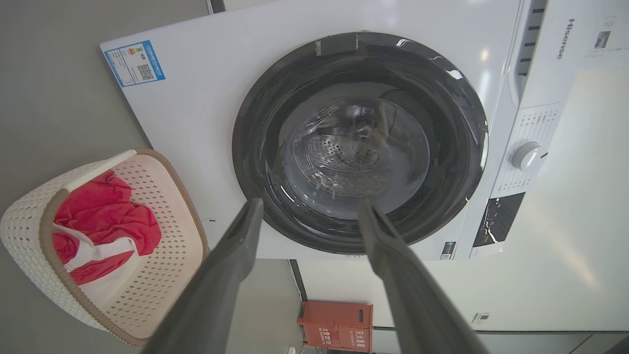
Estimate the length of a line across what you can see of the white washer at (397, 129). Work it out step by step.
Actual size: about 80.6 cm
Endpoints: (144, 129), (554, 129)
Size in the image = 554 - 144 = 410 px
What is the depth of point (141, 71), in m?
0.449
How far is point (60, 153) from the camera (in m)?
0.386
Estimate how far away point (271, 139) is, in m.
0.472
